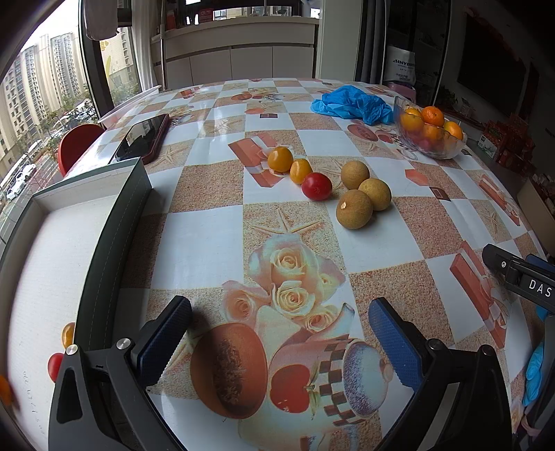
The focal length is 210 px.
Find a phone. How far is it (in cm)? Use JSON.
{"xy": [141, 141], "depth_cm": 23.0}
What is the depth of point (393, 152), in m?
0.226
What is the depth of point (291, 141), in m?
0.226
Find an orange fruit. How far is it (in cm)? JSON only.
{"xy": [280, 159], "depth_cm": 17.6}
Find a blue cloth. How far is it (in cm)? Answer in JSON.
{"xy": [347, 102], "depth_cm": 27.1}
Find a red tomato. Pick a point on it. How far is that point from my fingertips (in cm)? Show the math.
Where the fingertips would meet: at (279, 293), depth ~ 13.1 cm
Red tomato: at (316, 187), depth ~ 15.2 cm
Ahead = object depth - fingertip depth = 15.2 - 13.1 = 2.1 cm
Right of the fingertips ~ 2.7 cm
Down from the fingertips ~ -7.1 cm
Total distance = sqrt(ahead**2 + right**2 + down**2) = sqrt(2.1**2 + 2.7**2 + (-7.1)**2) = 7.9 cm
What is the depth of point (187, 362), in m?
0.093
